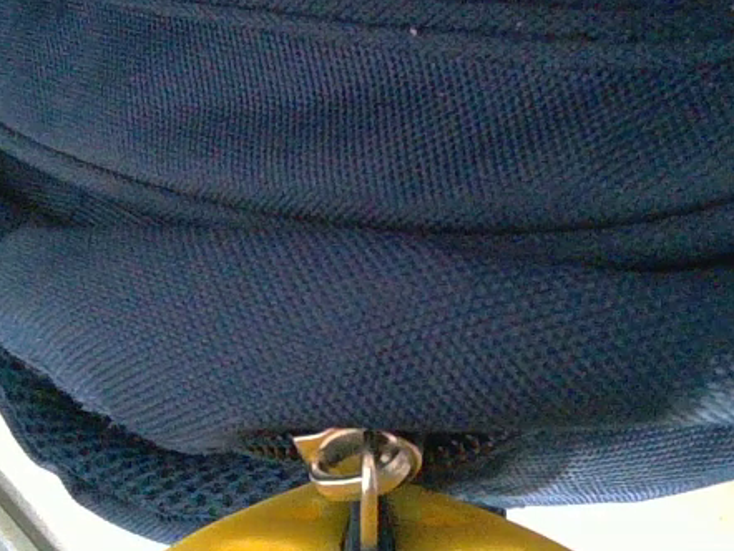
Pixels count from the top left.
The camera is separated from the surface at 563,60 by 0.076 m.
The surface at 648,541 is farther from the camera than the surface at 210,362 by 0.067 m.
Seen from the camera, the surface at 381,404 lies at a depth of 0.071 m.
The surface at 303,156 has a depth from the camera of 0.087 m.
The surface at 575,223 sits 0.078 m from the camera.
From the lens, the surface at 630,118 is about 0.076 m away.
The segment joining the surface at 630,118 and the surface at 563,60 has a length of 0.010 m.
